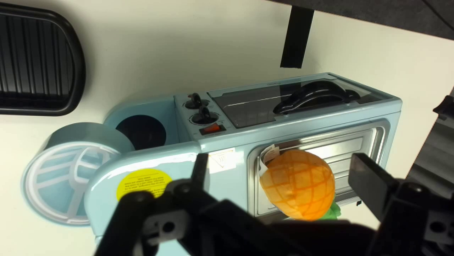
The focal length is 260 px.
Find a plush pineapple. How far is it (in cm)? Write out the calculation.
Pixel: (300, 185)
Edges: (259, 178), (335, 189)
Size in pixels = sqrt((335 - 259)^2 + (189 - 178)^2) = 77 px
Real size: about 9.4 cm
Depth = focal length * real size / size in pixels = 260 * 9.4 / 77 = 31.7 cm
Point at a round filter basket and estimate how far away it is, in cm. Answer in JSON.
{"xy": [75, 185], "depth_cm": 34.3}
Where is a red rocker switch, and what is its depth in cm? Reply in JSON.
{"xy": [212, 128], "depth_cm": 32.9}
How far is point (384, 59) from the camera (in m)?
0.583
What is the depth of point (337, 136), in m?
0.361
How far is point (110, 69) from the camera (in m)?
0.435
